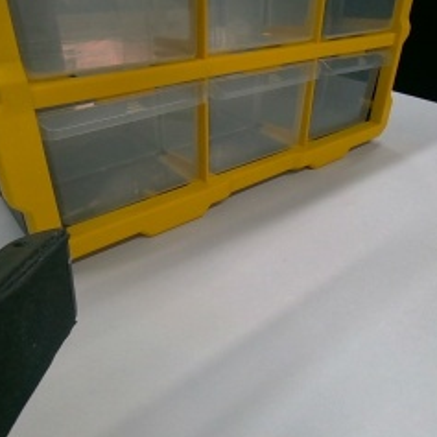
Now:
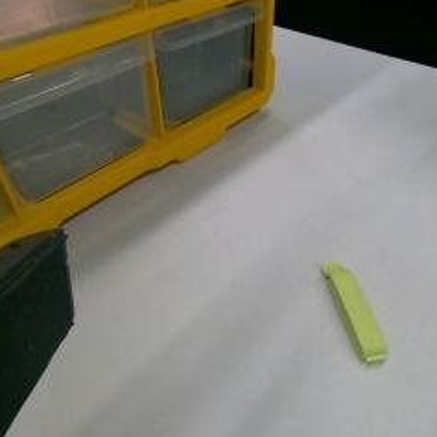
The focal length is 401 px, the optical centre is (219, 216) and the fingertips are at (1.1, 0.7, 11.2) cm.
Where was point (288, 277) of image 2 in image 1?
[420, 250]
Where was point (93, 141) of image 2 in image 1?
[245, 144]
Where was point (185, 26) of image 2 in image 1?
[337, 60]
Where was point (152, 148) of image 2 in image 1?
[297, 151]
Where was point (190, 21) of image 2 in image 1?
[340, 57]
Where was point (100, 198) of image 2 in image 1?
[257, 182]
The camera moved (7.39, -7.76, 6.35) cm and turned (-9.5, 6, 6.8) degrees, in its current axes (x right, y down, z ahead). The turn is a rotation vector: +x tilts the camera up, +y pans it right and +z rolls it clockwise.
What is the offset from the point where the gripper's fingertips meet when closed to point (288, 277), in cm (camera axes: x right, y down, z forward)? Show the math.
Match in image 1: (420, 250)
Lens distortion: small
Without the rotation = (420, 250) rotated by (9.5, -6, -6.8) degrees = (369, 163)
Disparity in y = 163 − 277 = -114 px
Pixels from centre = 163 − 216 = -53 px
Depth = (focal length × move down − pixels from centre × move ahead) / disparity = (401 × (-7.76) − (-53) × 6.35) / (-114) = (-3111.76 − (-336.55)) / (-114) = -2775.21 / (-114) = 24.3 cm
Right of the camera = (x − centre x) × depth / focal length = (288 − 219) × 24.3 / 401 = 4.2 cm
Down from the camera = (y − centre y) × depth / focal length = (277 − 216) × 24.3 / 401 = 3.7 cm
From the fingertips = (right, down, depth) − fingertips = (4.2, 3.7, 24.3) − (1.1, 0.7, 11.2) = (3.1, 3.0, 13.1) cm
Is that point where the fingertips would close? no
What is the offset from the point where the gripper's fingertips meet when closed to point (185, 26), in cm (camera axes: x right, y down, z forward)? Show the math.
Match in image 1: (337, 60)
Lens distortion: small
Without the rotation = (337, 60) rotated by (9.5, -6, -6.8) degrees = (276, -29)
Disparity in x = 276 − 185 = 91 px
Pixels from centre = 276 − 219 = 57 px
Depth = (focal length × move right − pixels from centre × move ahead) / disparity = (401 × 7.39 − 57 × 6.35) / 91 = (2963.39 − 361.95) / 91 = 2601.44 / 91 = 28.6 cm
Right of the camera ≈ -2.5 cm
Down from the camera ≈ -13.7 cm
From the fingertips = (right, down, depth) − fingertips = (-2.5, -13.7, 28.6) − (1.1, 0.7, 11.2) = (-3.6, -14.4, 17.4) cm
Is that point where the fingertips would close? no
